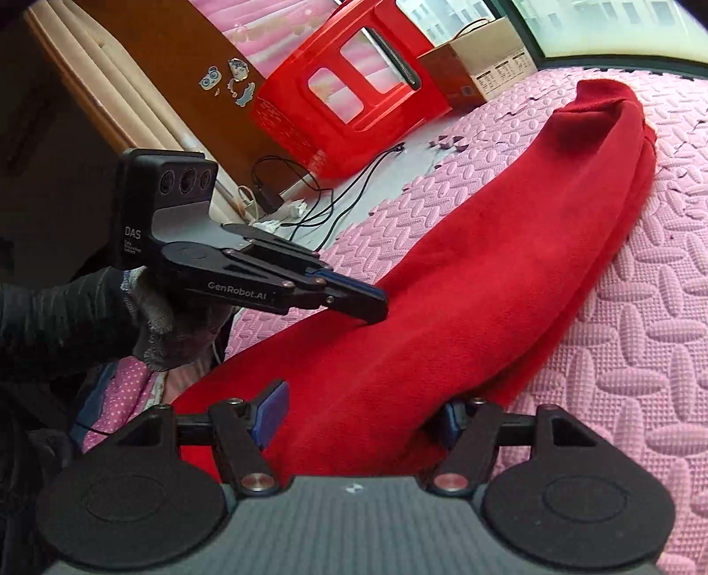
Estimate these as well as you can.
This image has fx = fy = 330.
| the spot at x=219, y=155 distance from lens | 36.1 inches |
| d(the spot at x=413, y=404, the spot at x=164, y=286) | 7.7 inches |
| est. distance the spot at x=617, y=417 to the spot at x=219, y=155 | 43.9 inches |
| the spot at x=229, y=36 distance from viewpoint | 29.2 inches |
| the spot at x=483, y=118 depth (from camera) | 16.2 inches |
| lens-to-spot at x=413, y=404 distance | 4.9 inches |
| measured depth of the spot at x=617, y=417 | 3.8 inches |
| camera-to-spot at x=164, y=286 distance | 8.5 inches |
